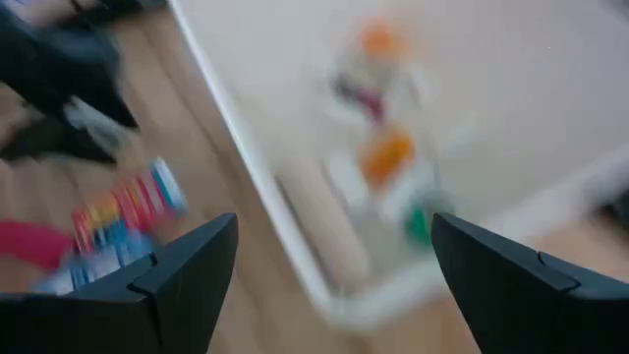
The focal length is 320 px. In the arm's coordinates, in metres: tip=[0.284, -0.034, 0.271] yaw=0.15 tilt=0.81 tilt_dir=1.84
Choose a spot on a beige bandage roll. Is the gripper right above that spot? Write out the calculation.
Beige bandage roll: at (321, 215)
Spot straight below the gripper: (352, 298)
Error right in the image ~ -0.029 m
Error up in the image ~ 0.086 m
Image right, in the arm's axes = (cos(yaw), sin(yaw)) = (cos(0.15), sin(0.15)) = (0.989, 0.149)
Image up, in the arm's axes = (-sin(yaw), cos(yaw)) = (-0.149, 0.989)
Move = error right * image right + error up * image up = -0.029 * (0.989, 0.149) + 0.086 * (-0.149, 0.989) = (-0.041, 0.081) m
Target = tip + move = (0.284, -0.034) + (-0.041, 0.081) = (0.243, 0.047) m
Distance to move = sqrt((-0.041)**2 + 0.081**2) = 0.091 m
Lined up (within 0.02 m)? 0.091 >= 0.02, so no
